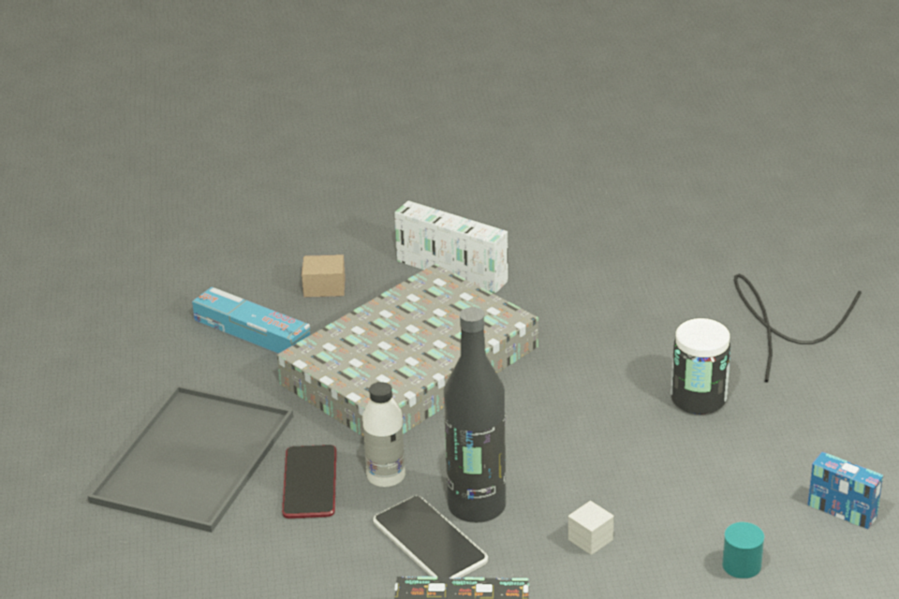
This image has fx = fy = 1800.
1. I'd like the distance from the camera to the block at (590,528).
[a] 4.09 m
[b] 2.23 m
[b]
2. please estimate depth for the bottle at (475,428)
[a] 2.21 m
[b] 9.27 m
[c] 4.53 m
[a]
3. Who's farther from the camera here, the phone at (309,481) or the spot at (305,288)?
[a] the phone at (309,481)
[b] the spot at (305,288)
[b]
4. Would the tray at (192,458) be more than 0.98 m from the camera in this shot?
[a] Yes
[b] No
[a]
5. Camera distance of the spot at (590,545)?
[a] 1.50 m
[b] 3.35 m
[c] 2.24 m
[c]
